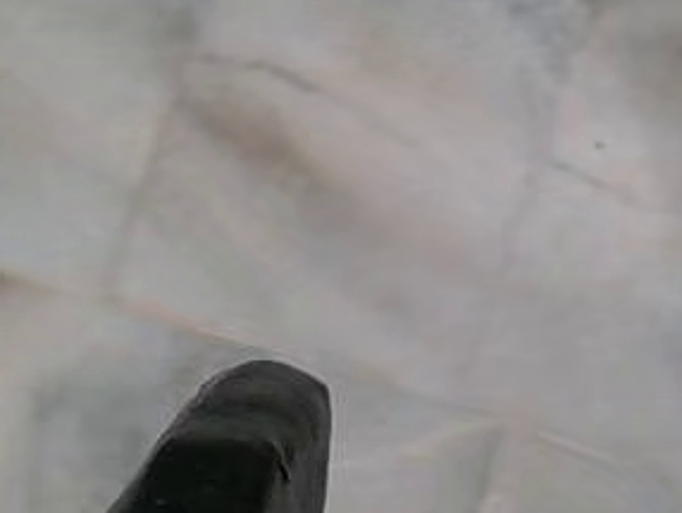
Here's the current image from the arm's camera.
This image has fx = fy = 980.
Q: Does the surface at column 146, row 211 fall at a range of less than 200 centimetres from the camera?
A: yes
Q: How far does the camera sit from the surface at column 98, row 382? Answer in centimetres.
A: Close to 73.3 centimetres.
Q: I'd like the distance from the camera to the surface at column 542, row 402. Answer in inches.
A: I'd say 26.1 inches.
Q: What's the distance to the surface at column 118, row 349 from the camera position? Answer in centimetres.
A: About 73.4 centimetres from the camera.
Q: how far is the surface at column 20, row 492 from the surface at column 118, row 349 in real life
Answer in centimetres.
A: That's roughly 12.8 centimetres.
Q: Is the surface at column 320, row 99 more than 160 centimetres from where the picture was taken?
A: no
